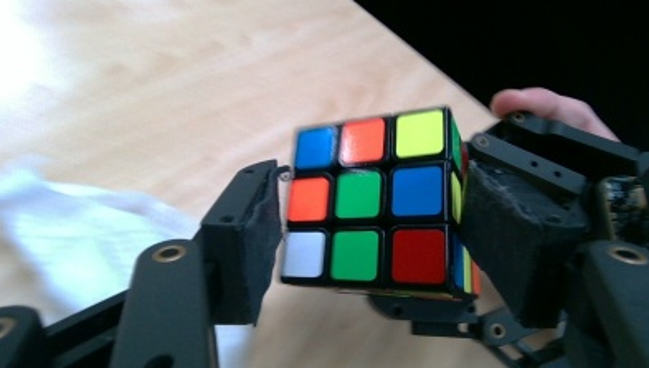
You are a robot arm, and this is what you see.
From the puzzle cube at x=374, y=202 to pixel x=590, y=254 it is 6 cm.
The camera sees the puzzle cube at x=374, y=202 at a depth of 11 cm.
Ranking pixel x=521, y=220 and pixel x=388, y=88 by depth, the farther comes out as pixel x=388, y=88.
